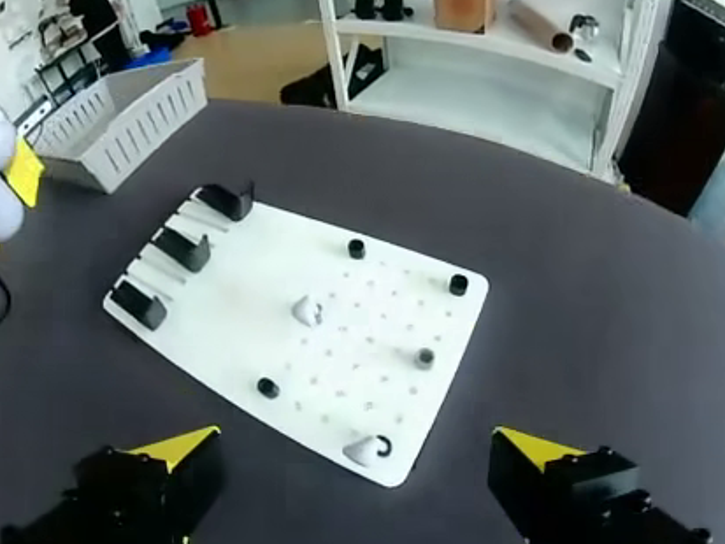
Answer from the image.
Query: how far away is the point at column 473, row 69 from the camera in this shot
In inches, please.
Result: 64.3
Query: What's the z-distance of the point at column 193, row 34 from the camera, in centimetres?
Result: 345.9
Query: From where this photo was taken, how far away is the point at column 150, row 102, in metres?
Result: 0.401
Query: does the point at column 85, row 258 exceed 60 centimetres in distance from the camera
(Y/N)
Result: N
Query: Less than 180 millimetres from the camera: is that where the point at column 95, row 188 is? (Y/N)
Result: N
